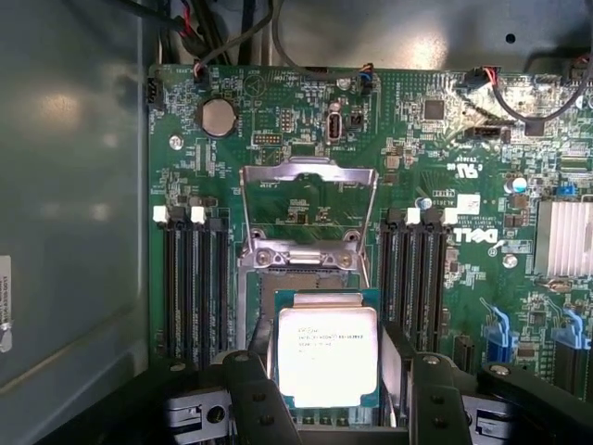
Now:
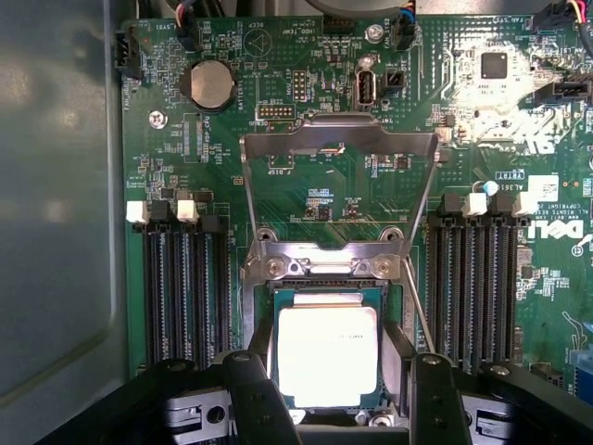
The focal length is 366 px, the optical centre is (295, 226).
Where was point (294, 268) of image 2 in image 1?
[277, 259]
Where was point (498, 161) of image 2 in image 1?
[435, 183]
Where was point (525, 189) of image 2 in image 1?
[455, 205]
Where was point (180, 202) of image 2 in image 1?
[193, 208]
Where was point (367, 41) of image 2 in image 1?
[338, 87]
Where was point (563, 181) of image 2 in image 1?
[484, 199]
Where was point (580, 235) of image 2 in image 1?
[495, 241]
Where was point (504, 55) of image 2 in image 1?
[442, 102]
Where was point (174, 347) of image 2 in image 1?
[185, 317]
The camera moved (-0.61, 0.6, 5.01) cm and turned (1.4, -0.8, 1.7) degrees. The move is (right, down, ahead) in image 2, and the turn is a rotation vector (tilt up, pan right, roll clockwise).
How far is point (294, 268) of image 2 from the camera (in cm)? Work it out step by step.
Same point in image 1: (277, 259)
Lens distortion: small
With the camera's turn undone = (277, 259) rotated by (-1.4, 0.8, -1.7) degrees = (283, 268)
Shift in x = 283 - 294 = -11 px
Pixels from centre = 283 - 295 = -12 px
Depth = (focal length * move right - pixels from centre * move ahead) / shift = (366 * (-0.61) - (-12) * 5.01) / (-11) = (-223.26 - (-60.12)) / (-11) = -163.14 / (-11) = 14.8 cm
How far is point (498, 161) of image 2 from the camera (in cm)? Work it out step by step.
Same point in image 1: (435, 183)
Lens distortion: small
With the camera's turn undone = (435, 183) rotated by (-1.4, 0.8, -1.7) degrees = (439, 188)
Shift in x = 439 - 498 = -59 px
Pixels from centre = 439 - 295 = 144 px
Depth = (focal length * move right - pixels from centre * move ahead) / shift = (366 * (-0.61) - 144 * 5.01) / (-59) = (-223.26 - 721.44) / (-59) = -944.7 / (-59) = 16.0 cm
